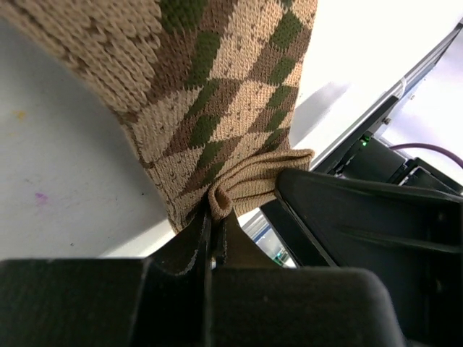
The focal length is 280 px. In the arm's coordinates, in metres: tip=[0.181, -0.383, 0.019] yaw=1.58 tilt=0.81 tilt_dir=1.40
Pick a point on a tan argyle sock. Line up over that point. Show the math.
Tan argyle sock: pixel (197, 76)
Going straight down, the gripper lands at: (204, 195)
Offset right in the picture: about -0.003 m
Offset up in the picture: about 0.087 m
Picture right, in the arm's axes = (cos(yaw), sin(yaw)) = (cos(1.58), sin(1.58)) = (-0.009, 1.000)
Picture up, in the arm's axes = (-sin(yaw), cos(yaw)) = (-1.000, -0.009)
Move = offset right * picture right + offset up * picture up = -0.003 * (-0.009, 1.000) + 0.087 * (-1.000, -0.009) = (-0.087, -0.004) m
Goal = tip + move = (0.181, -0.383) + (-0.087, -0.004) = (0.094, -0.387) m
Length of the move = sqrt((-0.087)^2 + (-0.004)^2) = 0.087 m
Lined up before the move (within 0.02 m)? 0.087 >= 0.02, so no
